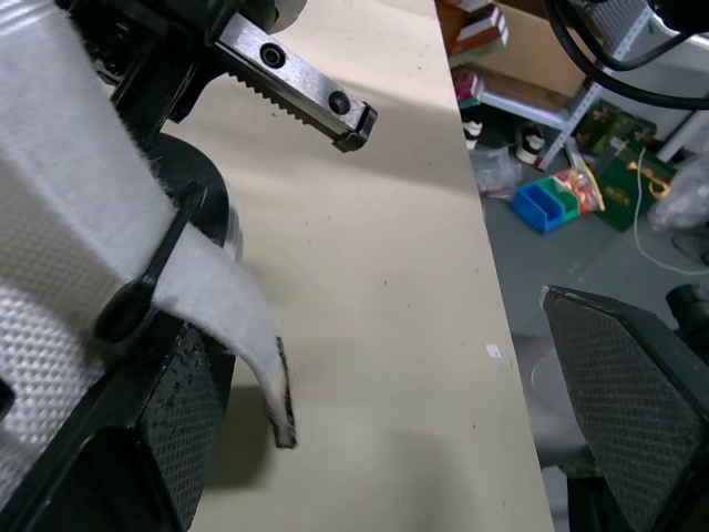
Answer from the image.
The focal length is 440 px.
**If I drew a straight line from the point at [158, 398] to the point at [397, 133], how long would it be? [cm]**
20.1 centimeters.

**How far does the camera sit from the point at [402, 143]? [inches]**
9.0 inches.

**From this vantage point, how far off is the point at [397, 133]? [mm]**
233 millimeters.

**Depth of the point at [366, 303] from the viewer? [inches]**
6.3 inches.

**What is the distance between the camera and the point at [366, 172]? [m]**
0.206 meters.

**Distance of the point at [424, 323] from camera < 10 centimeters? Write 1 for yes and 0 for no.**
0

